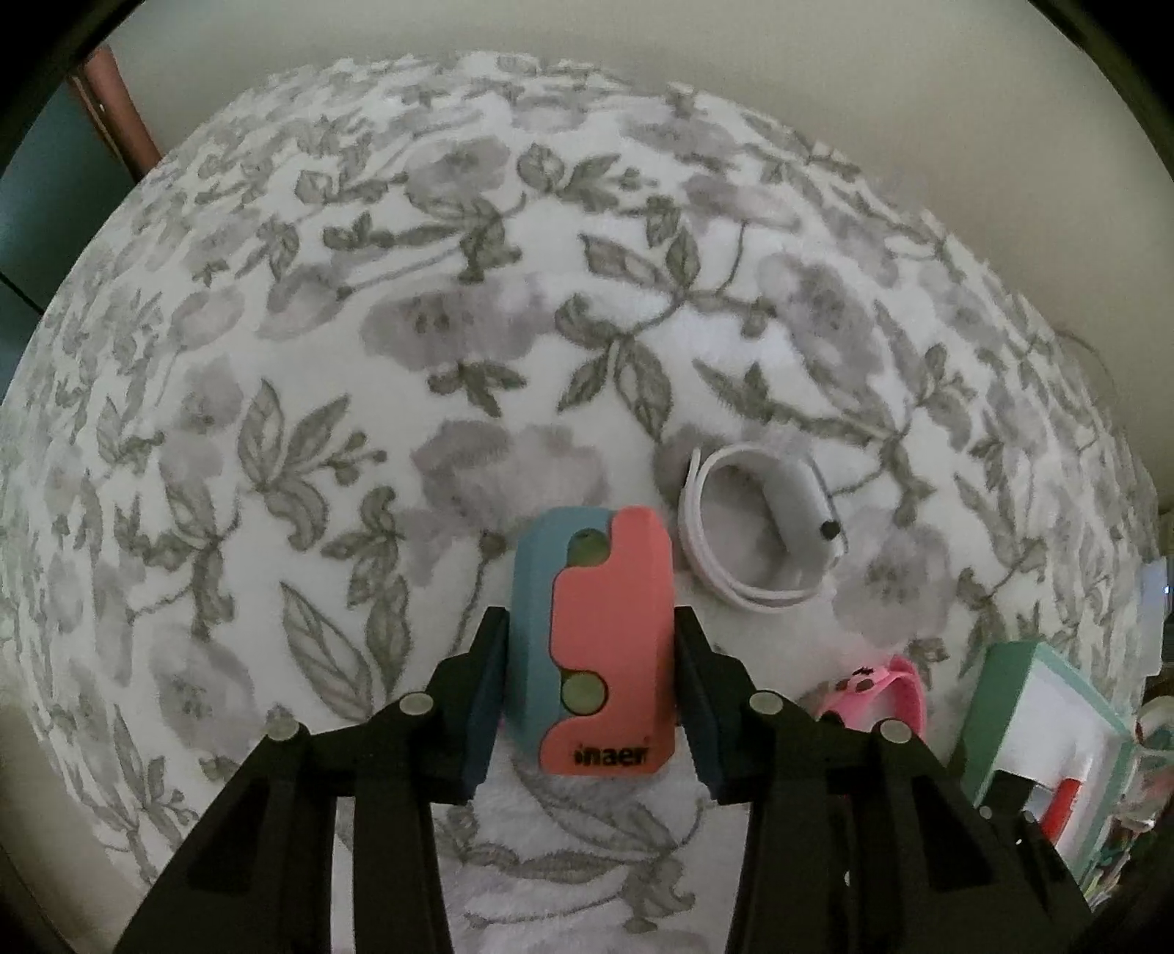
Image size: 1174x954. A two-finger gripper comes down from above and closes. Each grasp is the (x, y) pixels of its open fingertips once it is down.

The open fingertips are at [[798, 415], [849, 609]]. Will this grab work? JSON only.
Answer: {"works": false, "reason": "slips"}

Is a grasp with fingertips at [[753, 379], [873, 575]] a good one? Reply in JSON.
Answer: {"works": false, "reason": "slips"}

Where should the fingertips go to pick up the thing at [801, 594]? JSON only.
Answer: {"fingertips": [[745, 647], [756, 427]]}

